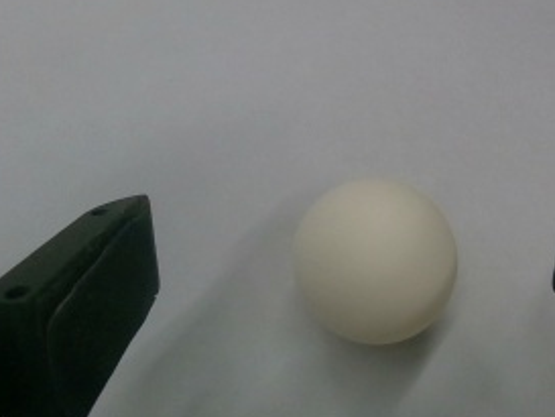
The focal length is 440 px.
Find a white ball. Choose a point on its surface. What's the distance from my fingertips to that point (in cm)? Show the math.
Where the fingertips would meet: at (348, 214), depth ≈ 11.4 cm
White ball: at (375, 253), depth ≈ 9.5 cm
Forward = object depth - fingertip depth = 9.5 - 11.4 = -1.9 cm
Right of the fingertips ≈ 0.4 cm
Down from the fingertips ≈ 0.7 cm
Straight-line distance = √(forward² + right² + down²) = √((-1.9)² + 0.4² + 0.7²) = 2.1 cm
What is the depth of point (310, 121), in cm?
16.9
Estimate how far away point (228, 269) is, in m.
0.129
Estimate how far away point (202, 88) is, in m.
0.174
